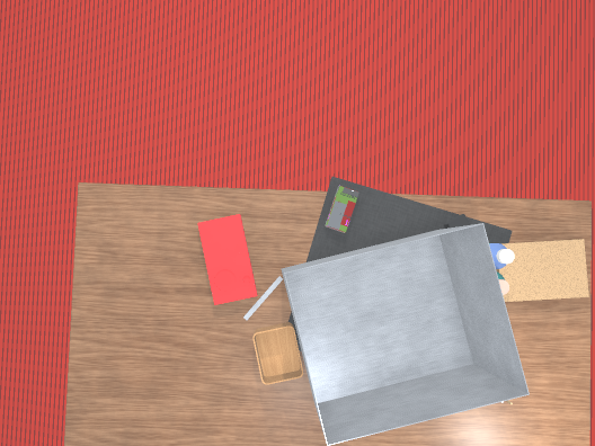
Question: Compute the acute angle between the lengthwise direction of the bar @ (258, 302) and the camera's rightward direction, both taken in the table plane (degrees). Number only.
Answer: 49

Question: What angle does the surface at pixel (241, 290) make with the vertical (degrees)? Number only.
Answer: 89

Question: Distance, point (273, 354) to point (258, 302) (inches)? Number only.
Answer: 4.7

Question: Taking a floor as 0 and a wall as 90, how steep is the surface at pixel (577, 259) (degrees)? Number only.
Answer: 0

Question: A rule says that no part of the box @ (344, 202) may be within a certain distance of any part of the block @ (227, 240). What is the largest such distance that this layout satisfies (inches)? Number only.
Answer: 7.1

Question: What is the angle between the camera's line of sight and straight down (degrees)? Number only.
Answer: 5

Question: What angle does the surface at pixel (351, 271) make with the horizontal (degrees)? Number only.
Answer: 0

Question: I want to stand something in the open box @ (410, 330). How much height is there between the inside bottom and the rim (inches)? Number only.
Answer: 9.9

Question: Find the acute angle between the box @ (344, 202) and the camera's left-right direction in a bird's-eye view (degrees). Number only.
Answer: 71

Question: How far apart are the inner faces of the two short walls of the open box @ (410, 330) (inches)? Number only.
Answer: 14.4

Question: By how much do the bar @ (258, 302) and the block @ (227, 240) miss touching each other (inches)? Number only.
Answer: 0.3

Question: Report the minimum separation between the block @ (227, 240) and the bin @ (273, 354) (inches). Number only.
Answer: 2.9

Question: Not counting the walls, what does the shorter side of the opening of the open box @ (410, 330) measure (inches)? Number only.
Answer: 12.2

